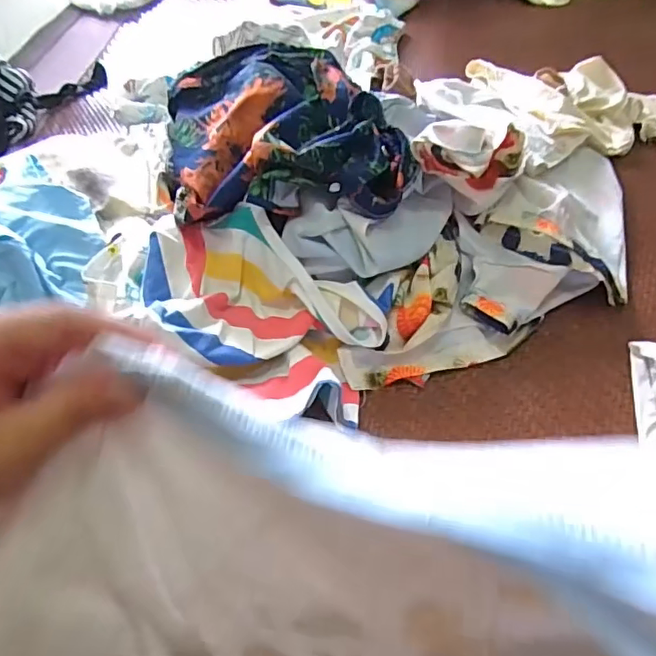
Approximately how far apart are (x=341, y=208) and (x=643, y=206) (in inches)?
14.80

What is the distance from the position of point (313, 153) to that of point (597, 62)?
1.644 feet

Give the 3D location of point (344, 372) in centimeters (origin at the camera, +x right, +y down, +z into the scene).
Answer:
(1.5, 4.0, 48.6)

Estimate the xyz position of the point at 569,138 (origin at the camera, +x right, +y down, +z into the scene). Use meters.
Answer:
(0.285, -0.224, 0.648)

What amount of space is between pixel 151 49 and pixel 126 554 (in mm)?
1046

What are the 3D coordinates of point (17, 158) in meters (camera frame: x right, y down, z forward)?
(-0.373, -0.203, 0.660)

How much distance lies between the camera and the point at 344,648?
0.217 meters

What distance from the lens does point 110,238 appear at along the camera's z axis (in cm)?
60.3

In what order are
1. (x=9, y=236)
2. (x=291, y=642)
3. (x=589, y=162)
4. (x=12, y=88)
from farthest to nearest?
1. (x=12, y=88)
2. (x=589, y=162)
3. (x=9, y=236)
4. (x=291, y=642)

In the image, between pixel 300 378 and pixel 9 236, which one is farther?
pixel 9 236

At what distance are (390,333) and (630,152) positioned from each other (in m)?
0.478

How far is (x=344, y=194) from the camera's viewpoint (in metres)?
0.509

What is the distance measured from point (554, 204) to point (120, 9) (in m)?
0.968

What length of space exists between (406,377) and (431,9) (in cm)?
85.3

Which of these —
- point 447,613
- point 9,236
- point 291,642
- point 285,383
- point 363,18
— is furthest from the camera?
point 363,18

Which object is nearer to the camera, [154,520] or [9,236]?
[154,520]

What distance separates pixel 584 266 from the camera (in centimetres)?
52.3

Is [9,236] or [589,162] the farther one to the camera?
[589,162]

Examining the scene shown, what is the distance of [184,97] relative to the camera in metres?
0.604

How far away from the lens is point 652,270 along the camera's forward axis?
22.84 inches

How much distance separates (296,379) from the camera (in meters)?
0.485

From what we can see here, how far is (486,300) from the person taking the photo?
1.689ft

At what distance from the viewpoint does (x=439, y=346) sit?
516 mm
